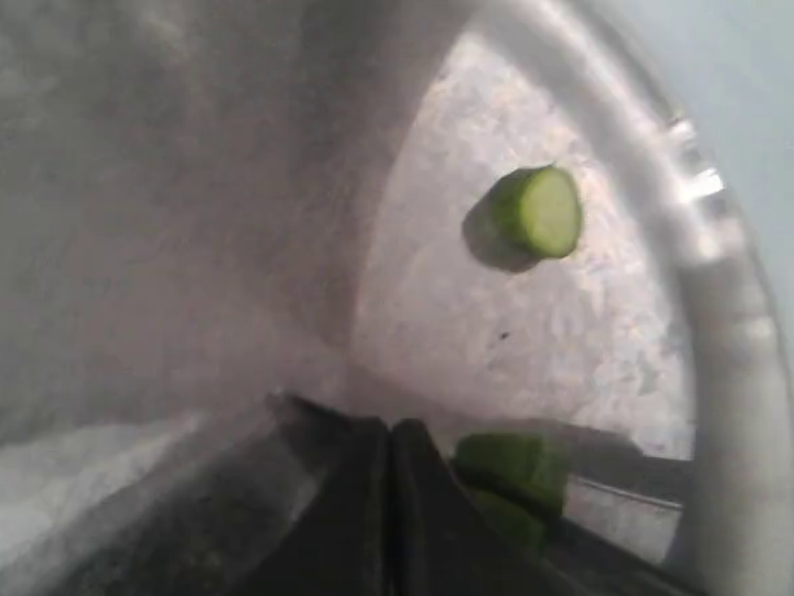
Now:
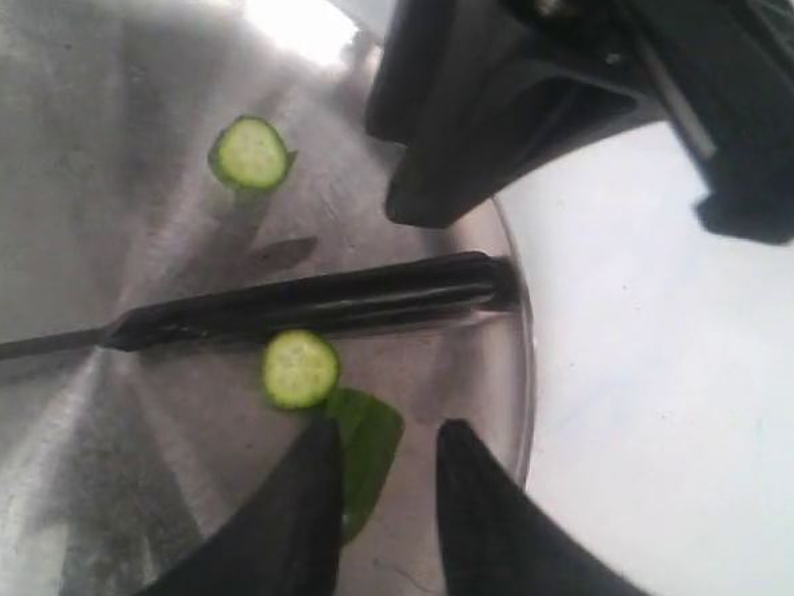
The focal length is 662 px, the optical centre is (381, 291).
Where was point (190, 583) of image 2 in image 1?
on the gripper
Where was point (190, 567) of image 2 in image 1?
on the gripper
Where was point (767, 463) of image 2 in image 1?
out of view
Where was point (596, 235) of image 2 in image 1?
out of view
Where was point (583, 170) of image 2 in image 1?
out of view
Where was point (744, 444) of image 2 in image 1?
out of view
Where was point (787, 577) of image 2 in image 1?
out of view
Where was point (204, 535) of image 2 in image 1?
on the gripper
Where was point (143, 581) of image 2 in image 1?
on the gripper
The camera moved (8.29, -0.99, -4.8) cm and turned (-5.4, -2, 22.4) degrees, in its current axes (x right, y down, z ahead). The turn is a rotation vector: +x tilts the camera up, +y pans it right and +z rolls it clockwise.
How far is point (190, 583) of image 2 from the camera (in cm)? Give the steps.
In image 1: it moves with the camera, so can't triangulate
Estimated depth: about 7.2 cm
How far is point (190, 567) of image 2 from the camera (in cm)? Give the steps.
In image 1: it moves with the camera, so can't triangulate
Estimated depth: about 7.6 cm
